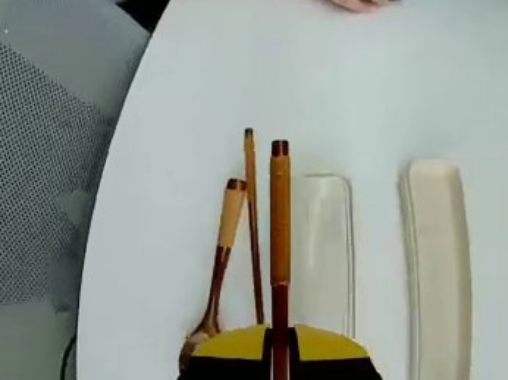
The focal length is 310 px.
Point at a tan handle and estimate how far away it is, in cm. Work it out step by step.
Location: (234, 198)
Edge pixels: (224, 247), (237, 180)
Apparent size = √((237 − 224)² + (247 − 180)²) = 68 px
Actual size ≈ 5.5 cm
Distance = focal length × actual size ÷ apparent size = 310 × 5.5 ÷ 68 = 25.1 cm
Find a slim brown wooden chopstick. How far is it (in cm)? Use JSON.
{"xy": [279, 167], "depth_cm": 13.2}
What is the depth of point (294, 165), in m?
0.256
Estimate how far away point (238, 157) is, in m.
0.259
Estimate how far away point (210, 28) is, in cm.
29.2
